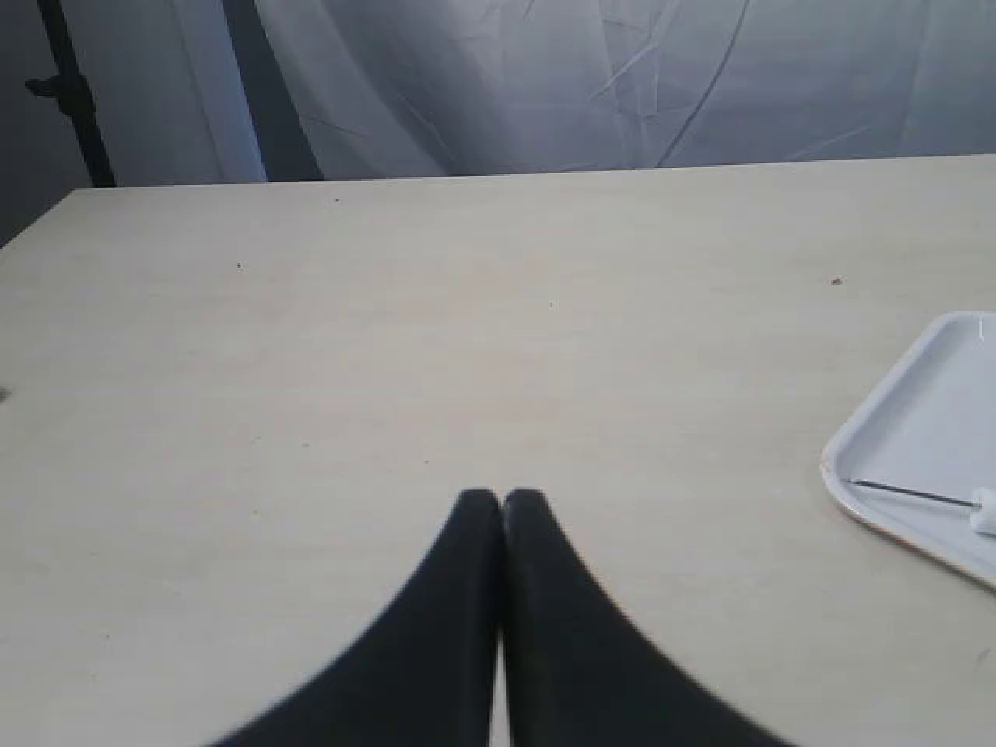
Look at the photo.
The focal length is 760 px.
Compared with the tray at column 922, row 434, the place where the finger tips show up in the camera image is lower.
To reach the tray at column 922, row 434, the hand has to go right.
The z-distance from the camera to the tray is 366mm.
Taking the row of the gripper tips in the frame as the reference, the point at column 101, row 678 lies below it.
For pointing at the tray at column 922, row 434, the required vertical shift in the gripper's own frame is down.
